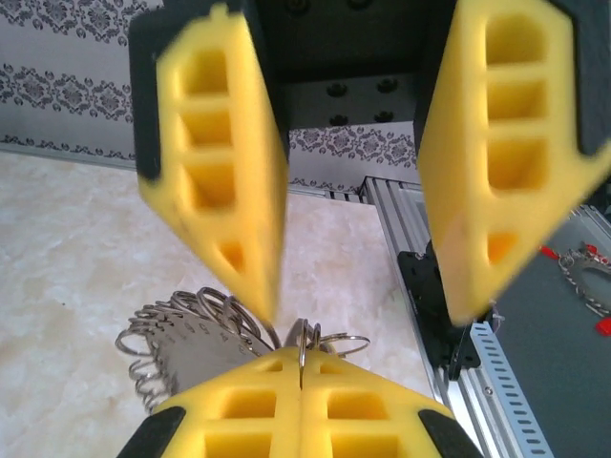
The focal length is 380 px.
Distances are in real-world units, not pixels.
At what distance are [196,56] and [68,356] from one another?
423 millimetres

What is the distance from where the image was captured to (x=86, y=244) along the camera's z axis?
50.4 cm

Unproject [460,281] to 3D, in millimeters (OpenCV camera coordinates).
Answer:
(33, 10, 75)

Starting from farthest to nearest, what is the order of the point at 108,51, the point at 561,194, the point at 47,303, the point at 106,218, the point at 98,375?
the point at 108,51
the point at 106,218
the point at 47,303
the point at 98,375
the point at 561,194

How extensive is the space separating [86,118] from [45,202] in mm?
201

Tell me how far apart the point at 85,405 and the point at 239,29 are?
408 mm

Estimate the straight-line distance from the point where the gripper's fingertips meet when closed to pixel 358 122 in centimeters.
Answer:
8.7

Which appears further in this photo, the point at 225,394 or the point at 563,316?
the point at 563,316

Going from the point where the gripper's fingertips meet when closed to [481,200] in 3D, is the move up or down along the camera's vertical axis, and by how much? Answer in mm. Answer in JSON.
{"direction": "up", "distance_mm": 40}

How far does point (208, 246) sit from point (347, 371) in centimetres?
3.9

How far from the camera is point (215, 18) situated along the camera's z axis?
0.08 metres

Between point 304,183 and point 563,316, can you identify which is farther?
point 304,183

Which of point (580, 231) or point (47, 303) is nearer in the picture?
point (47, 303)

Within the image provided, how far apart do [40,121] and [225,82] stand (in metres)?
0.75

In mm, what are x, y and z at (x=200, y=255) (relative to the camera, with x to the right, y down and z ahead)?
(-20, 5, 76)

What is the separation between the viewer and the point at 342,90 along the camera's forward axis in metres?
0.12

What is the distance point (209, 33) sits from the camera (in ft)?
0.25

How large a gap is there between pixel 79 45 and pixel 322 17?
0.64 m

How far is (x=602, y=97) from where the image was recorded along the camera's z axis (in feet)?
0.22

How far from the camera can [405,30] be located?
4.02 inches

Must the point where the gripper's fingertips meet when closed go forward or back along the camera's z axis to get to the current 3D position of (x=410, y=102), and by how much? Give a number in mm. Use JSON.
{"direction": "forward", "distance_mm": 32}

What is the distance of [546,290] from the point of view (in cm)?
63.8

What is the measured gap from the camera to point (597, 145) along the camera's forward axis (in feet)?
0.22

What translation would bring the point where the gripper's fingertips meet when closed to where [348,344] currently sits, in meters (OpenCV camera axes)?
(0.063, 0.110, 0.386)

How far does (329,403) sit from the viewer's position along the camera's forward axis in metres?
0.07

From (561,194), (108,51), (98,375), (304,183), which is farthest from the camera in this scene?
(304,183)

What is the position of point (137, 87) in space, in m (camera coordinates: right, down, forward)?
(-0.034, -0.030, 0.078)
